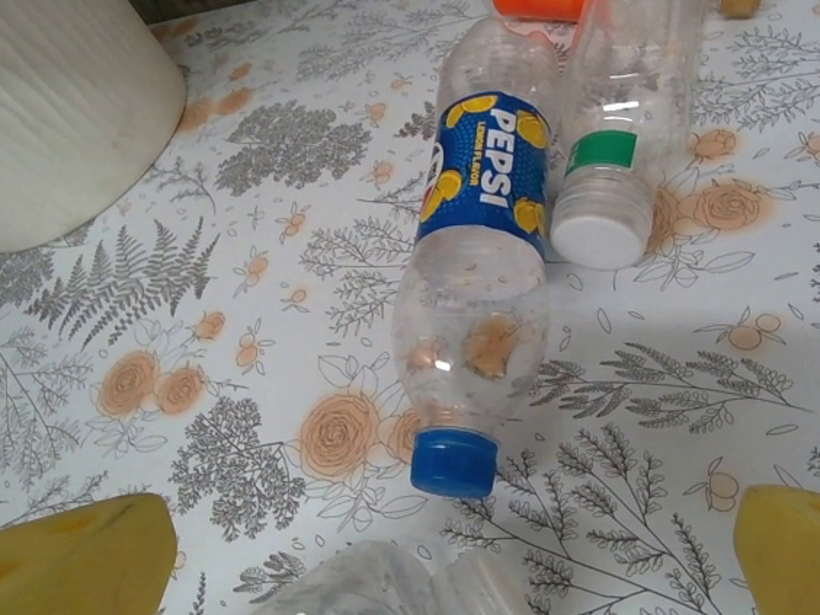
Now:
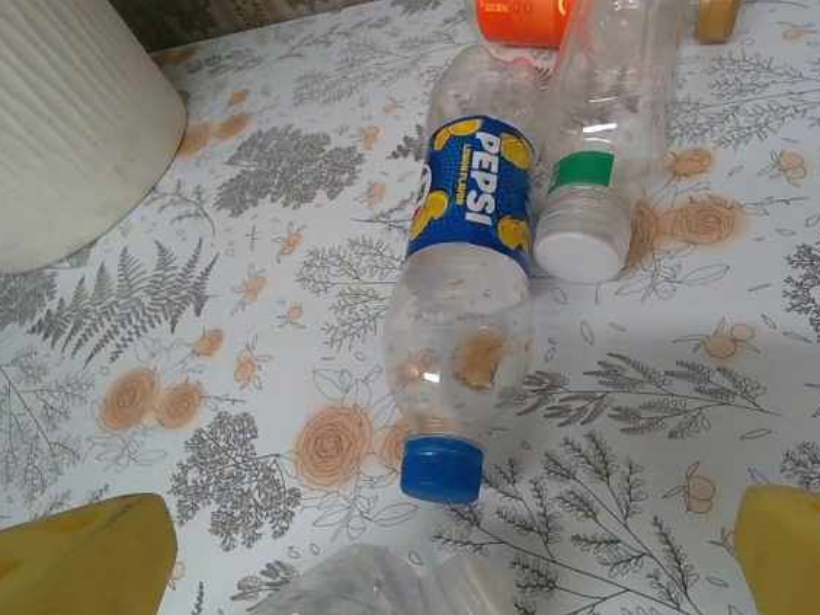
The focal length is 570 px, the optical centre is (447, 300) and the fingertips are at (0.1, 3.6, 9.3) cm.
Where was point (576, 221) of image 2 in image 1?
[595, 204]
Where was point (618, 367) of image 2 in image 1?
[637, 357]
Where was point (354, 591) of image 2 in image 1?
[361, 585]
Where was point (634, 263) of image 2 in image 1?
[654, 249]
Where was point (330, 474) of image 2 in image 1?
[336, 464]
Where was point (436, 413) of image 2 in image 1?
[448, 404]
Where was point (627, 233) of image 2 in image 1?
[649, 217]
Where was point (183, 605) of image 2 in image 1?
[185, 596]
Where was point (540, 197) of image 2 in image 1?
[555, 178]
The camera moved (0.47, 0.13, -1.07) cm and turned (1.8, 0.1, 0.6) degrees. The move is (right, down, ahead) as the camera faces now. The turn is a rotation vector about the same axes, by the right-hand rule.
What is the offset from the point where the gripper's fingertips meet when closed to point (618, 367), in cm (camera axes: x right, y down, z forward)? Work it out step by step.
Match in image 1: (637, 357)
Lens distortion: small
With the camera's turn undone = (637, 357) rotated by (-1.8, -0.1, -0.6) degrees = (637, 373)
Parallax in x = 637 - 618 = 19 px
Pixels from centre = 637 - 447 = 190 px
Depth = (focal length * move right - pixels from centre * move ahead) / parallax = (570 * 0.47 - 190 * (-1.07)) / 19 = (267.9 - (-203.3)) / 19 = 471.2 / 19 = 24.8 cm
Right of the camera = (x - centre x) * depth / focal length = (618 - 447) * 24.8 / 570 = 7.4 cm
Down from the camera = (y - centre y) * depth / focal length = (367 - 300) * 24.8 / 570 = 2.9 cm
From the fingertips = (right, down, depth) - fingertips = (7.4, 2.9, 24.8) - (0.1, 3.6, 9.3) = (7.3, -0.7, 15.5) cm
Would closing now pinch that exact spot? no
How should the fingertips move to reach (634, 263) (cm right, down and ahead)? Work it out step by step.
Match in image 1: (654, 249)
Lens distortion: small
With the camera's turn undone = (654, 249) rotated by (-1.8, -0.1, -0.6) degrees = (652, 265)
Parallax in x = 652 - 634 = 18 px
Pixels from centre = 652 - 447 = 205 px
Depth = (focal length * move right - pixels from centre * move ahead) / parallax = (570 * 0.47 - 205 * (-1.07)) / 18 = (267.9 - (-219.35)) / 18 = 487.25 / 18 = 27.1 cm
Right of the camera = (x - centre x) * depth / focal length = (634 - 447) * 27.1 / 570 = 8.9 cm
Down from the camera = (y - centre y) * depth / focal length = (263 - 300) * 27.1 / 570 = -1.8 cm
From the fingertips = (right, down, depth) - fingertips = (8.9, -1.8, 27.1) - (0.1, 3.6, 9.3) = (8.8, -5.4, 17.8) cm
Would closing now pinch that exact spot? no
